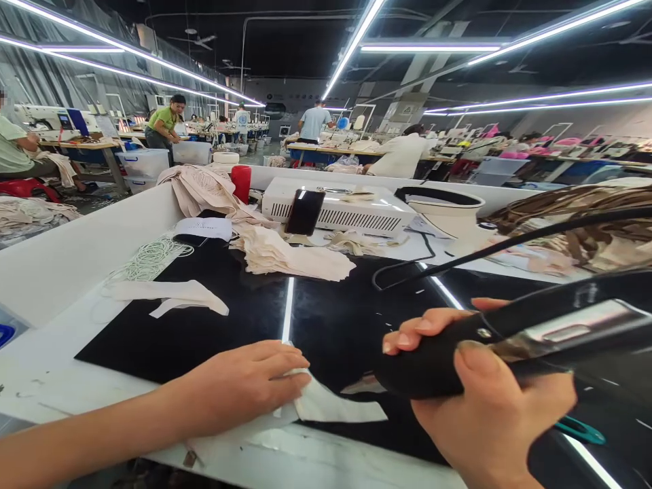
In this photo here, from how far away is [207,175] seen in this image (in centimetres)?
48.9

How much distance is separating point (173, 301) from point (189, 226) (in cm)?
24.7

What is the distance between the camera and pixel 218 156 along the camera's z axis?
62.3 centimetres

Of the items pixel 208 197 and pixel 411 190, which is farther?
pixel 411 190

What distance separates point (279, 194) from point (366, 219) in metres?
0.254

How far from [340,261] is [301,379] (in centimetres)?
30.5

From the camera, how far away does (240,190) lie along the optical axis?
0.633 meters

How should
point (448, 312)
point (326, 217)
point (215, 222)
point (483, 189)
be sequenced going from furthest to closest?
point (483, 189), point (326, 217), point (215, 222), point (448, 312)

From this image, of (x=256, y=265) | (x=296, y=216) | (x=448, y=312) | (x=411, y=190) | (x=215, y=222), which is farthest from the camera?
(x=411, y=190)

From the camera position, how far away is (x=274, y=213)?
0.604 m

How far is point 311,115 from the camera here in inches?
144.07

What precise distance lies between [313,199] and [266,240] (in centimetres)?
26.6

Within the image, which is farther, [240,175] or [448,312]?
[240,175]

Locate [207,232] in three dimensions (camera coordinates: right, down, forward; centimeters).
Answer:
(-26.8, -3.8, 43.8)

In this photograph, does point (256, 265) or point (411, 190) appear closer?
point (256, 265)

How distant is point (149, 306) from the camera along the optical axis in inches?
9.94

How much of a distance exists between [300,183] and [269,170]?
15.6 centimetres

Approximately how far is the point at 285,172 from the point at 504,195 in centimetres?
68.0

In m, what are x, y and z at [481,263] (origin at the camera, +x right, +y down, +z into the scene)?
(0.350, 0.062, 0.700)

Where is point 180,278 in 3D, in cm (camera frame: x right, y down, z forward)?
(-40.3, 13.1, 50.9)

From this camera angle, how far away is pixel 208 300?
0.293 meters

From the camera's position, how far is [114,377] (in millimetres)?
173

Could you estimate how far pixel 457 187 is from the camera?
0.874m
